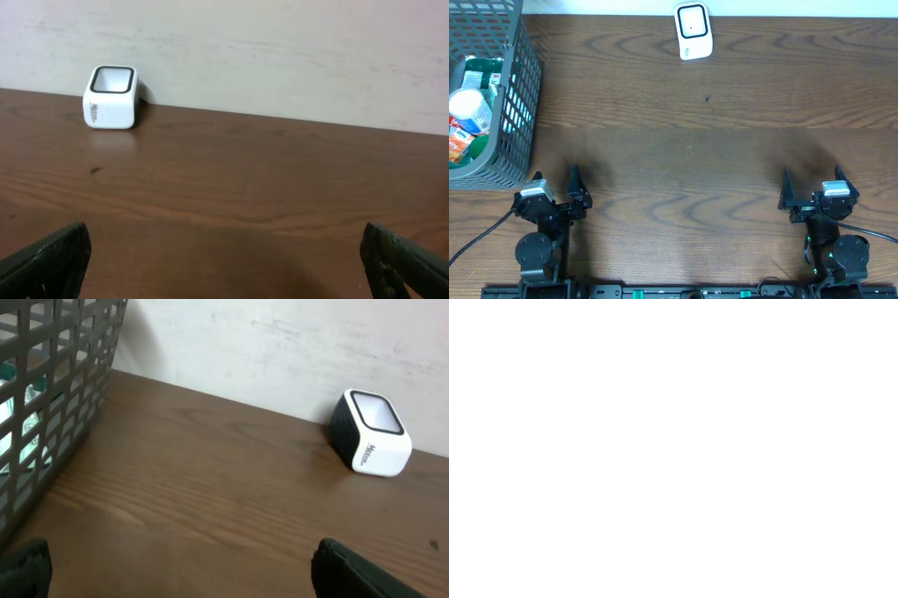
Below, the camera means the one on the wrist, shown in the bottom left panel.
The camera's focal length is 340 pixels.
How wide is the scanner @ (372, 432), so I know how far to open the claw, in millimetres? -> 131 millimetres
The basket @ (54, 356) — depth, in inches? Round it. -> 9 inches
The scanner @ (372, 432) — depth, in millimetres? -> 478 millimetres
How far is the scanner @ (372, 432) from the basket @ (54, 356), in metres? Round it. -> 0.45 metres
